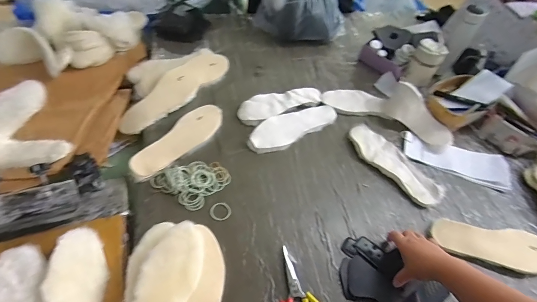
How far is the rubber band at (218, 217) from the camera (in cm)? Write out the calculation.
Endpoints: (209, 211), (231, 211)
Actual size: about 5.1 cm
Size in the image = 231 - 209 = 22 px
Focal length: about 290 px
Depth = focal length * actual size / size in the image = 290 * 5.1 / 22 = 67.2 cm
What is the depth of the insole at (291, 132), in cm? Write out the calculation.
Endpoints: (246, 142), (337, 117)
Actual size: about 26.2 cm
Size in the image = sqrt((337 - 246)^2 + (142 - 117)^2) = 94 px
Depth = focal length * actual size / size in the image = 290 * 26.2 / 94 = 80.8 cm
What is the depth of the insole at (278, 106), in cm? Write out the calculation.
Endpoints: (237, 116), (316, 89)
Actual size: about 24.9 cm
Size in the image = sqrt((316 - 237)^2 + (116 - 89)^2) = 83 px
Depth = focal length * actual size / size in the image = 290 * 24.9 / 83 = 87.0 cm
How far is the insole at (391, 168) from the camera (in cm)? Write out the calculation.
Endpoints: (350, 129), (440, 202)
Actual size: about 30.6 cm
Size in the image = sqrt((440 - 350)^2 + (202 - 129)^2) = 116 px
Depth = focal length * actual size / size in the image = 290 * 30.6 / 116 = 76.5 cm
